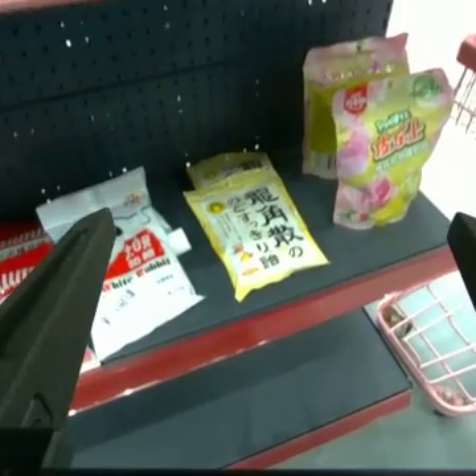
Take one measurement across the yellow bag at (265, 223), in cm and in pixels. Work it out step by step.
True span ≈ 12.7 cm
Edge pixels: (214, 249), (295, 209)
Span in pixels = √((295 - 214)² + (249 - 209)²) = 90 px
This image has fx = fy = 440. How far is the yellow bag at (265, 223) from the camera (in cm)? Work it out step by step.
Distance = focal length × true span / span in pixels = 440 × 12.7 / 90 = 62.1 cm
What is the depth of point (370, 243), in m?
0.60
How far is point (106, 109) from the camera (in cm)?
57.1
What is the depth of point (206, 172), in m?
0.66
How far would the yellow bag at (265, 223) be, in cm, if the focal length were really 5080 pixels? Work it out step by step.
Distance = focal length × true span / span in pixels = 5080 × 12.7 / 90 = 716.8 cm
